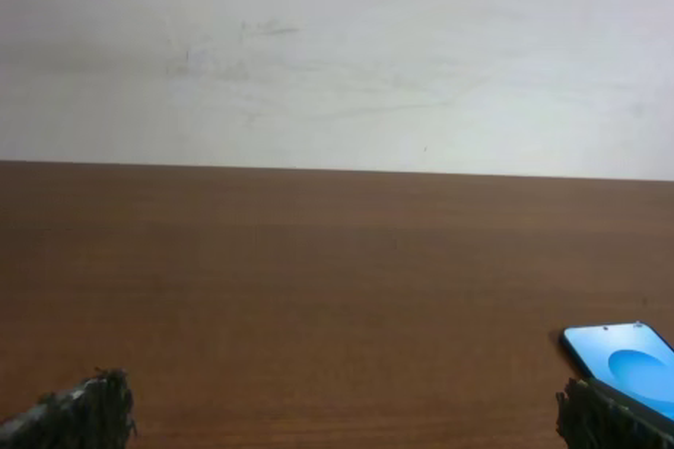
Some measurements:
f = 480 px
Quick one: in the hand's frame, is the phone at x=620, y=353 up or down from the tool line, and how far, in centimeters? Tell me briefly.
You'd move 15.8 cm down.
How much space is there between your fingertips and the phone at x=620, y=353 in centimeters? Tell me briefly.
The phone at x=620, y=353 sits 32.1 cm from the gripper's fingertips.
